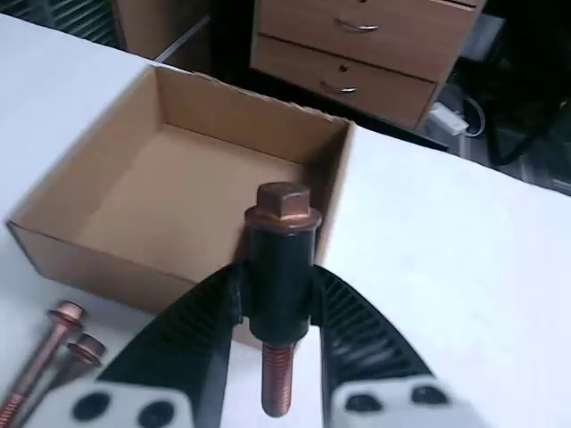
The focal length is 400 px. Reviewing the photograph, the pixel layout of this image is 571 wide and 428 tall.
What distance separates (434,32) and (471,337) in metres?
0.906

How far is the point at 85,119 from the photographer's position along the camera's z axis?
1.082 feet

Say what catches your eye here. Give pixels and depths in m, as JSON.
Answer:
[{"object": "black sleeve", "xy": [278, 276], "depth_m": 0.121}, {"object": "copper bolt", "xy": [282, 206], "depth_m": 0.116}]

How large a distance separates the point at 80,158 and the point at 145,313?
10.1 centimetres

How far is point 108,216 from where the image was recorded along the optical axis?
27.0cm

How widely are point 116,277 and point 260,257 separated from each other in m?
0.123

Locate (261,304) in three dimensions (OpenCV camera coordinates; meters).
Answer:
(-0.010, 0.028, 0.126)

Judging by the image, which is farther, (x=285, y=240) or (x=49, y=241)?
(x=49, y=241)

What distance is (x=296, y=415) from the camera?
0.212 meters

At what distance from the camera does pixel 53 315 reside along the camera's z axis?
0.689 ft

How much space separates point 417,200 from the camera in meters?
0.326

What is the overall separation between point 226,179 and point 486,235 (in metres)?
0.206

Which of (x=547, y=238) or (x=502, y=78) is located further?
(x=502, y=78)

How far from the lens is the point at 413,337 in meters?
0.251

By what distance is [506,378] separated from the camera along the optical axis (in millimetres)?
243

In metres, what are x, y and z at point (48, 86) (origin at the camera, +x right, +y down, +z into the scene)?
(-0.212, -0.111, 0.349)

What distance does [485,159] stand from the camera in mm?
1563

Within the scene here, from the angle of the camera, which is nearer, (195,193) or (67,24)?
(195,193)
